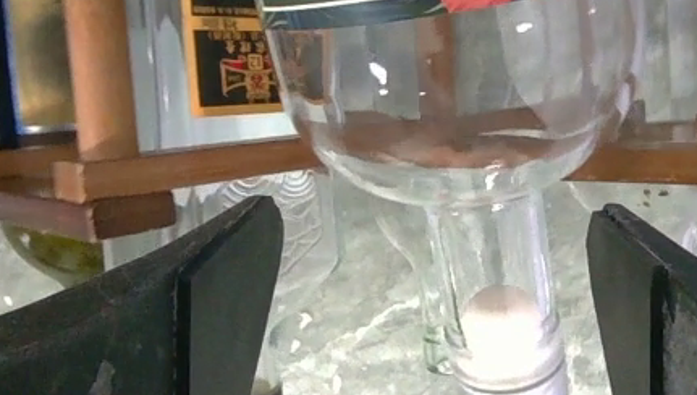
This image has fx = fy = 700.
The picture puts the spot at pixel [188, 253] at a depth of 0.12 metres.
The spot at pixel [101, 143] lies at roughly 0.17 metres from the camera.
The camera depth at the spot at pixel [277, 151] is 0.19 metres.
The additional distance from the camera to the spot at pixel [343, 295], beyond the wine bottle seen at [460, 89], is 0.27 metres.
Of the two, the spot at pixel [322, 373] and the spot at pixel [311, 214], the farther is the spot at pixel [322, 373].
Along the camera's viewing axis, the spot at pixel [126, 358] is 0.09 metres out.
